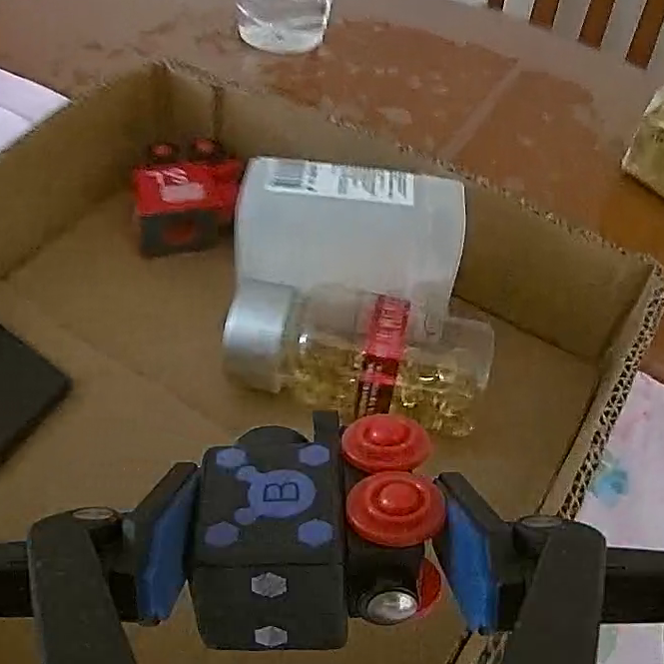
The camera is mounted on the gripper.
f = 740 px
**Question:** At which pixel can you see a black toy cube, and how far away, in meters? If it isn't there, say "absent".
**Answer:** (271, 527), 0.12 m

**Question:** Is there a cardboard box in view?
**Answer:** Yes

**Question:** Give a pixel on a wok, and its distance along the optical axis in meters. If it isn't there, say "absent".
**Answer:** absent

